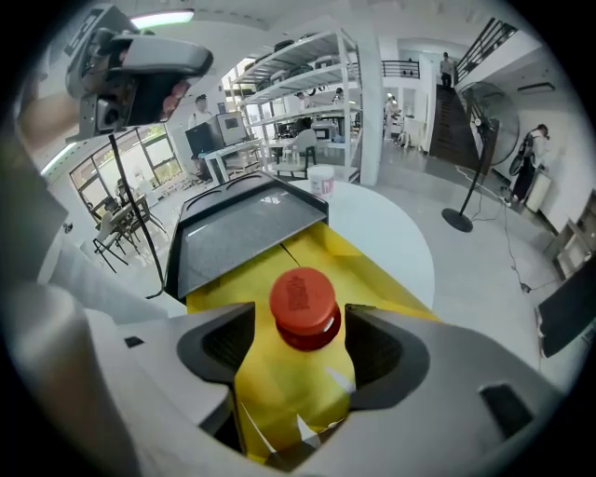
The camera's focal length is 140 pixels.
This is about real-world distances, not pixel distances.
- Next, the distance between point [242, 178] and point [423, 224].
- 1.70 metres
- What's the length of the vector from point [400, 187] to point [367, 170]?
- 0.58 metres
- Identify the one closer to the camera: point [367, 170] or point [181, 199].
- point [367, 170]
- distance from camera to point [423, 224]?
- 1.20 metres
